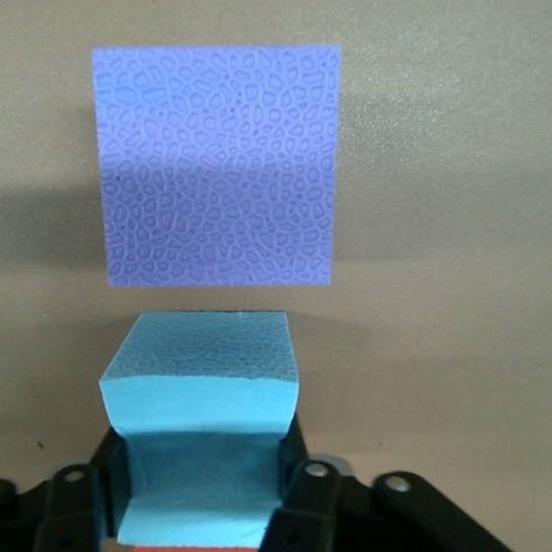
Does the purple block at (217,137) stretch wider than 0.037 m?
yes
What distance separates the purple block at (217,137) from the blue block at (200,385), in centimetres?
~7.0 cm
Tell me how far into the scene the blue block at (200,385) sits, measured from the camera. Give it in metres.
~0.131 m
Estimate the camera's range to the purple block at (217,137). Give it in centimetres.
~11.1 cm
